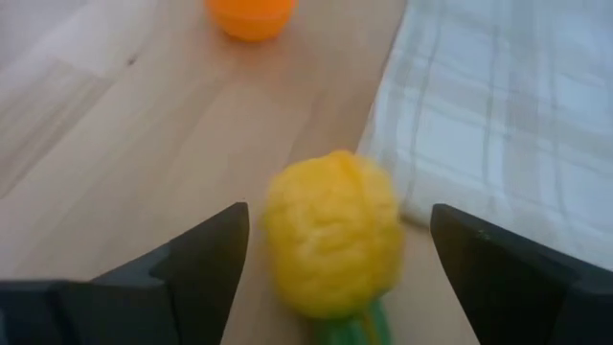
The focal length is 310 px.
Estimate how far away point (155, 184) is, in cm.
13.4
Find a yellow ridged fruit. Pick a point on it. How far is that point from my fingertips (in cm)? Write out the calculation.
Where the fingertips would meet: pixel (335, 223), depth ≈ 10.9 cm
Yellow ridged fruit: pixel (335, 231), depth ≈ 9.3 cm
Forward = object depth - fingertip depth = 9.3 - 10.9 = -1.6 cm
Right of the fingertips ≈ -0.1 cm
Down from the fingertips ≈ 0.0 cm
Total distance = √(forward² + right² + down²) = √((-1.6)² + (-0.1)² + 0.0²) = 1.6 cm
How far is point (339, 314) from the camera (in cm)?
9.3
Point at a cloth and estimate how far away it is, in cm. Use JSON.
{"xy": [488, 137], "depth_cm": 17.0}
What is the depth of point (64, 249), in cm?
11.6
